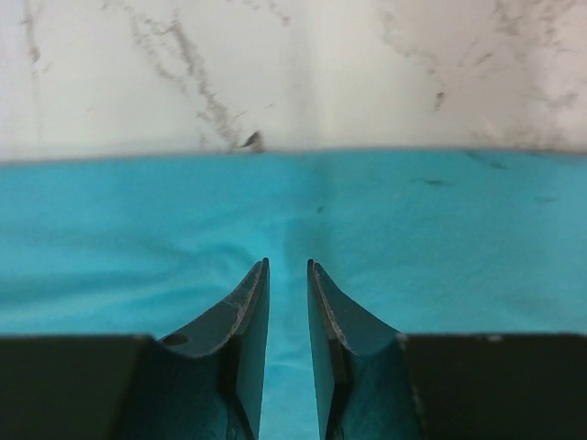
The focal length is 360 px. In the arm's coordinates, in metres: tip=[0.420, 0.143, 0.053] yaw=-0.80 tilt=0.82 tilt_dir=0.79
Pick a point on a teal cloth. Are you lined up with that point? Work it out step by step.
Teal cloth: at (459, 240)
Going straight down, the gripper lands at: (289, 257)
Offset right in the image ≈ 0.088 m
Offset up in the image ≈ 0.008 m
Image right, in the arm's axes = (cos(yaw), sin(yaw)) = (cos(-0.80), sin(-0.80)) = (0.697, -0.717)
Image up, in the arm's axes = (-sin(yaw), cos(yaw)) = (0.717, 0.697)
Move = offset right × image right + offset up × image up = 0.088 × (0.697, -0.717) + 0.008 × (0.717, 0.697) = (0.067, -0.058) m
Goal = tip + move = (0.420, 0.143) + (0.067, -0.058) = (0.487, 0.085) m
Distance to move = √(0.067² + (-0.058)²) = 0.089 m
Lined up (within 0.02 m)? 0.089 ≥ 0.02, so no
